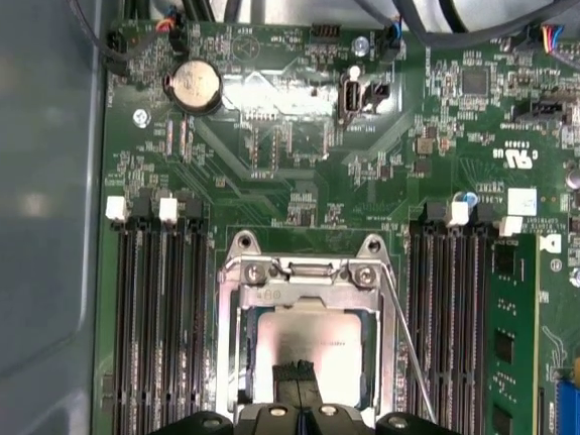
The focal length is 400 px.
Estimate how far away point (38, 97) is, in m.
0.128
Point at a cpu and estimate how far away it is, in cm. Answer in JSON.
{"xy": [319, 336], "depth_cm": 16.4}
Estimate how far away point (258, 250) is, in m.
0.171
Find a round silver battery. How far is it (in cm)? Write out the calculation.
Position in the image: (198, 85)
Edge pixels: (175, 68), (218, 104)
Apparent span = sqrt((218 - 175)**2 + (104 - 68)**2) = 56 px
True span ~ 2.3 cm
Distance from the camera = focal length * true span / apparent span = 400 * 2.3 / 56 = 16.4 cm
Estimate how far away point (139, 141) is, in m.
0.173
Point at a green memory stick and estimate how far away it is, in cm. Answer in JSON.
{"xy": [510, 336], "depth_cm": 15.3}
